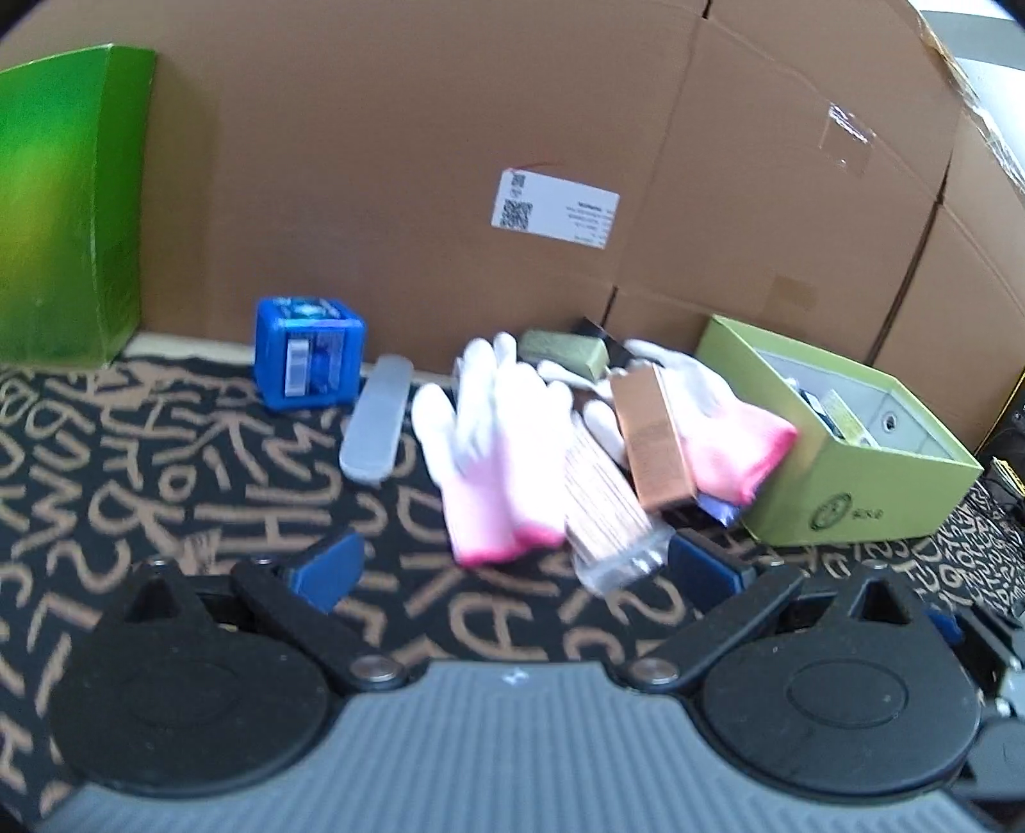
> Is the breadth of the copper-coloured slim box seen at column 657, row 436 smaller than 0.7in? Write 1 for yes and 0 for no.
0
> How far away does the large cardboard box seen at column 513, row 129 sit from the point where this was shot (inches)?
Estimated at 10.2in.
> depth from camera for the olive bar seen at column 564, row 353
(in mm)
Approximately 309mm.
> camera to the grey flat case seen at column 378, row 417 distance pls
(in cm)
Looks like 26.6cm.
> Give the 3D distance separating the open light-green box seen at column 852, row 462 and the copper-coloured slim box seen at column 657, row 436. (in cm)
Around 12.6cm, point to point.
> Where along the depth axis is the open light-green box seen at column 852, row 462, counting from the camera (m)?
Roughly 0.232m from the viewpoint.
